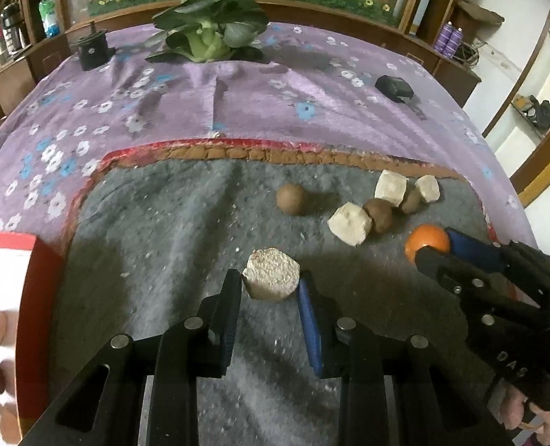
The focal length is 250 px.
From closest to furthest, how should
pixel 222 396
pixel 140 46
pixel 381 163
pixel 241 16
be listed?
pixel 222 396, pixel 381 163, pixel 241 16, pixel 140 46

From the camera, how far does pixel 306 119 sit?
218 mm

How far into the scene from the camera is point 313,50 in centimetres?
36.2

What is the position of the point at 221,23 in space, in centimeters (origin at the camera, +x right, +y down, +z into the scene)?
(-6.5, -25.0, 22.6)

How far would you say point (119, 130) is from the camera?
19.3 cm

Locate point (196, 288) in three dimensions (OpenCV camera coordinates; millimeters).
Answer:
(-45, 38, 132)

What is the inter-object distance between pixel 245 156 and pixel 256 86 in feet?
0.433

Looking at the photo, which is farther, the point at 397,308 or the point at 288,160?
the point at 288,160

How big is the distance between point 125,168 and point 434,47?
1.592m

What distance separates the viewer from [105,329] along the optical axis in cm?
10.7

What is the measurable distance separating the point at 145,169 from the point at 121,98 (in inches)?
5.92

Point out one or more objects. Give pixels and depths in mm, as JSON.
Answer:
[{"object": "grey felt mat", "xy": [175, 239], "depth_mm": 143}, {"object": "leafy green vegetable", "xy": [207, 32], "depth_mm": 235}, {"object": "pale faceted block", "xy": [271, 279], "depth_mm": 113}, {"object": "brown round fruit", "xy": [291, 199], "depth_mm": 153}]

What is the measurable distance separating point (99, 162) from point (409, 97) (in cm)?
41.0

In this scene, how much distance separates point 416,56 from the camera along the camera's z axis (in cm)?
95.8

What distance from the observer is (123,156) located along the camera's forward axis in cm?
16.8

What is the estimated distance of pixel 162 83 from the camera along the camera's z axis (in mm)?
244

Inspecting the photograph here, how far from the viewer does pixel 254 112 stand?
0.219 metres

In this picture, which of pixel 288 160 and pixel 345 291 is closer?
pixel 345 291
